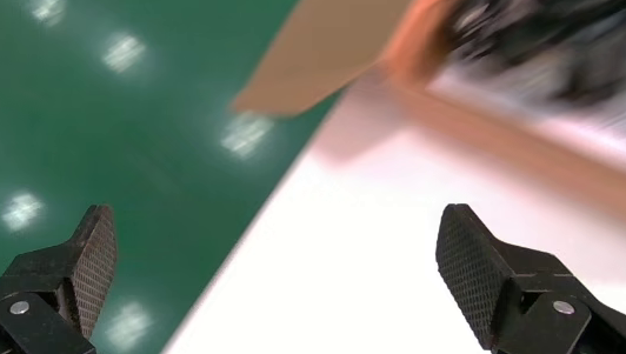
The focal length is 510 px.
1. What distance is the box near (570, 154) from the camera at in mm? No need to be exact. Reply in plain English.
The depth is 275 millimeters.
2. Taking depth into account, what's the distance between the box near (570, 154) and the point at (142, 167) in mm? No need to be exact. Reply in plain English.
About 307 millimeters, straight-line.
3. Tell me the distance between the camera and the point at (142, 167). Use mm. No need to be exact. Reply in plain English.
It's 419 millimeters away.
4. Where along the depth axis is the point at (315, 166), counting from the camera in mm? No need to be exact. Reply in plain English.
Estimated at 352 millimeters.
